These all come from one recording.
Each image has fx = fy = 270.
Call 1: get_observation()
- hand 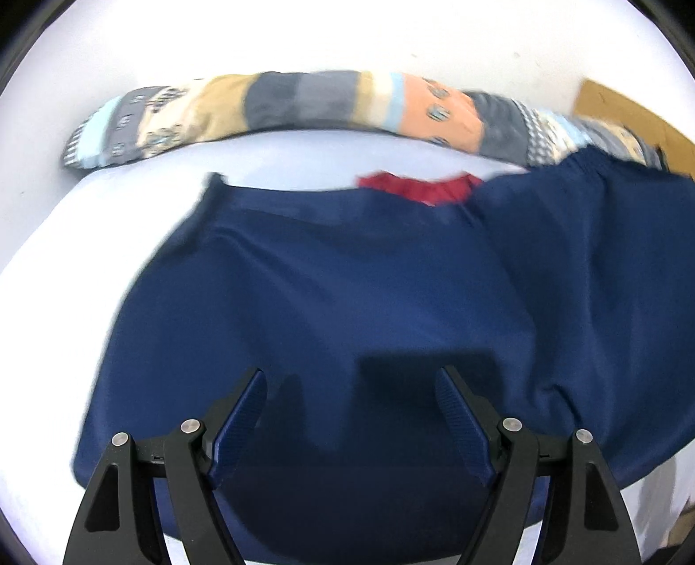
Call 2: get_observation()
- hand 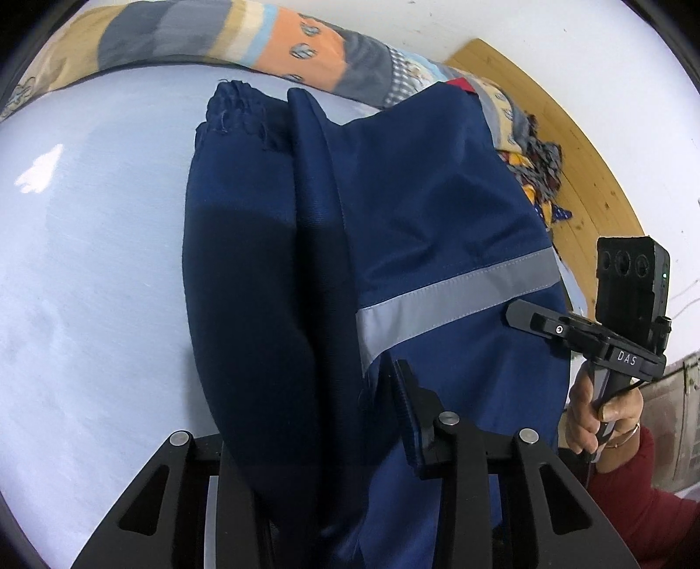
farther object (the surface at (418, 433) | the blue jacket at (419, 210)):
The blue jacket at (419, 210).
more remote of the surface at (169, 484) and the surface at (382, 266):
The surface at (382, 266).
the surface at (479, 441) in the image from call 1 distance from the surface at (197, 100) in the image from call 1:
21.9 inches.
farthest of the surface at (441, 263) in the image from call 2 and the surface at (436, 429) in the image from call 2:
The surface at (441, 263) in the image from call 2.
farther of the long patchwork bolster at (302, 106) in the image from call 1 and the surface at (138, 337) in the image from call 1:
The long patchwork bolster at (302, 106) in the image from call 1.
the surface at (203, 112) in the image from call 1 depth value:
14.5 inches.
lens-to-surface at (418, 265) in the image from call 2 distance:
6.5 inches.
